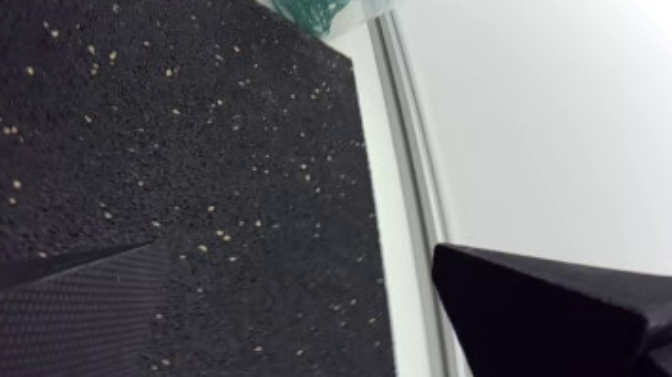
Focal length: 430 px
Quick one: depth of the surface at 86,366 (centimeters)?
That's 6.2 centimeters.

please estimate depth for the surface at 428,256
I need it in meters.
Maybe 0.509 meters.

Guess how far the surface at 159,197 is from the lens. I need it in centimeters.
28.0 centimeters from the camera.

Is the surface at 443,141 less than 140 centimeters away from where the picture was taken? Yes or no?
yes

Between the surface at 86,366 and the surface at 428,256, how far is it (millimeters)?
Looks like 476 millimeters.

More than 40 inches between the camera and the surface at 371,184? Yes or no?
no

